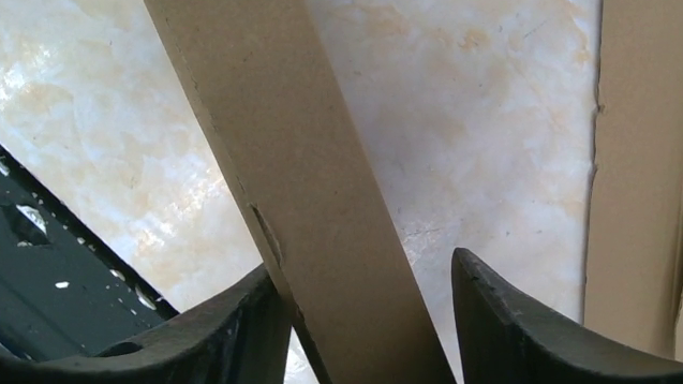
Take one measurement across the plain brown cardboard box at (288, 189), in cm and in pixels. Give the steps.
Physical size ≈ 3.0 cm
Opposite edges: (241, 211), (364, 155)
Size in pixels = √((364 − 241)² + (211 − 155)²) = 135 px
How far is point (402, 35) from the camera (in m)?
0.235
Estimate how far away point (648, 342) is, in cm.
27.3
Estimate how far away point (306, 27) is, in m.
0.101
